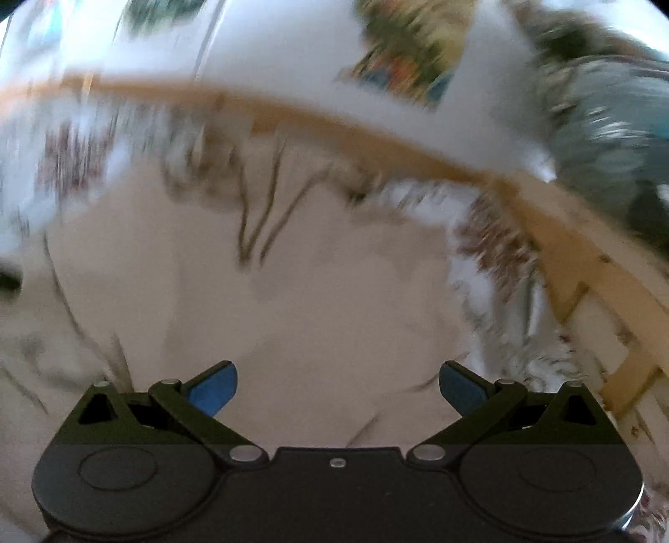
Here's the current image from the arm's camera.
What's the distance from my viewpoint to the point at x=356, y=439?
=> approx. 22.0 cm
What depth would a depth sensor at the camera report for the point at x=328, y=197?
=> approx. 45.6 cm
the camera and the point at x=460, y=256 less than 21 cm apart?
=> nope
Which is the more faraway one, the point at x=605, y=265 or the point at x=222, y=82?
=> the point at x=222, y=82
